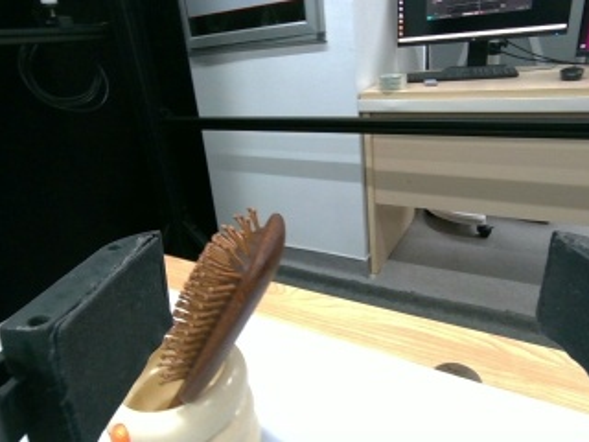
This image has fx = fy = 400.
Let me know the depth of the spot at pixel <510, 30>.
1.36 metres

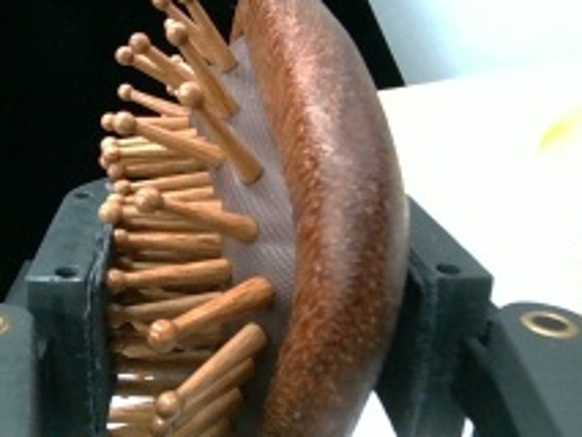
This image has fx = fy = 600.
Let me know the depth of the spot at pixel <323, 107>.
0.08 metres

